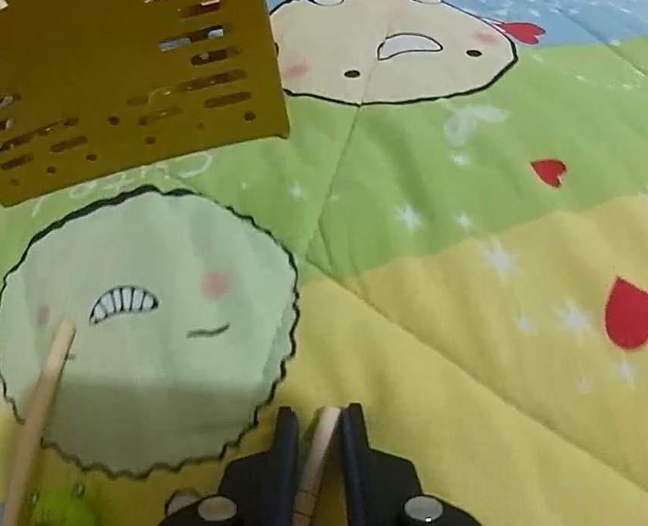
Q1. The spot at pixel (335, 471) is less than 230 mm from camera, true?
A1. yes

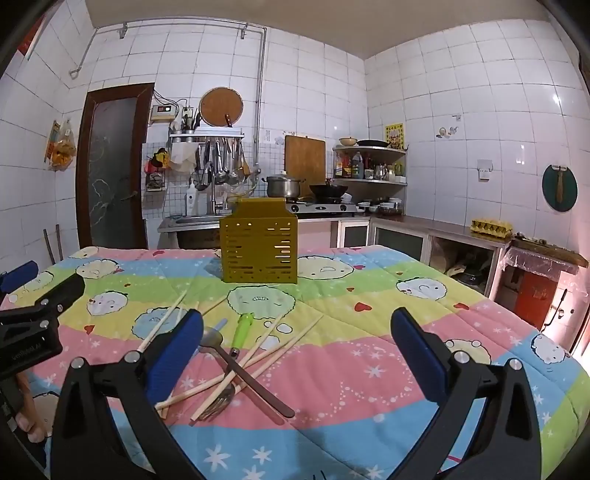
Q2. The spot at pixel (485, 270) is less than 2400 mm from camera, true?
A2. yes

